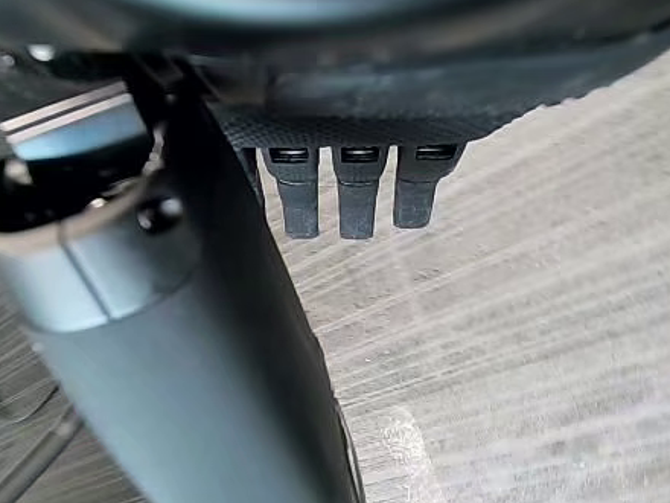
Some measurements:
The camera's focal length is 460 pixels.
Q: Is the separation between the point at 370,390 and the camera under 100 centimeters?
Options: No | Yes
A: Yes
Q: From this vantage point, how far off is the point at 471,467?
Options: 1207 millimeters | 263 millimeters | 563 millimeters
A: 563 millimeters
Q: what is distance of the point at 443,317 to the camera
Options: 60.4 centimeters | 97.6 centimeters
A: 60.4 centimeters
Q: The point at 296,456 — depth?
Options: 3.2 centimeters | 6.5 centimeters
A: 6.5 centimeters
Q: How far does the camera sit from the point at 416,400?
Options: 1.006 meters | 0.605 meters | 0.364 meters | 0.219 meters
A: 0.605 meters
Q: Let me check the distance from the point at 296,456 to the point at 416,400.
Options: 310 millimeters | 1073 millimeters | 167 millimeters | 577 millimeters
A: 577 millimeters
